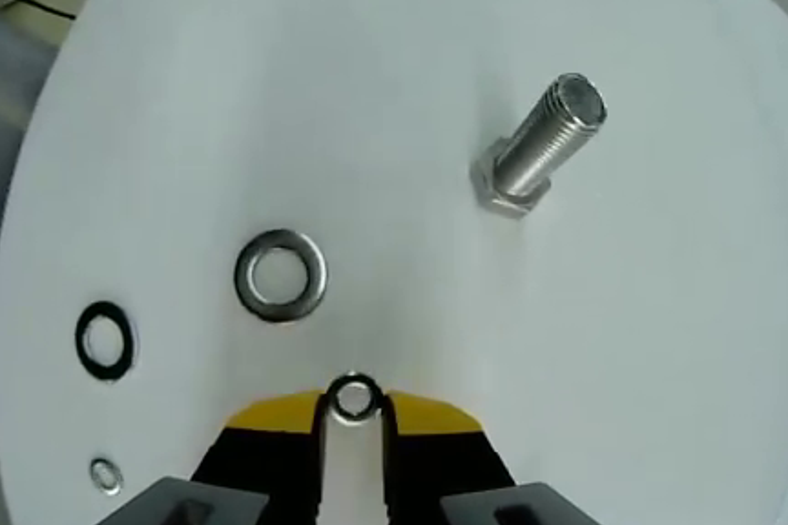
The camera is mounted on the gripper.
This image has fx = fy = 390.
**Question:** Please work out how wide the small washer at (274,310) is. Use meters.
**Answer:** 0.035 m

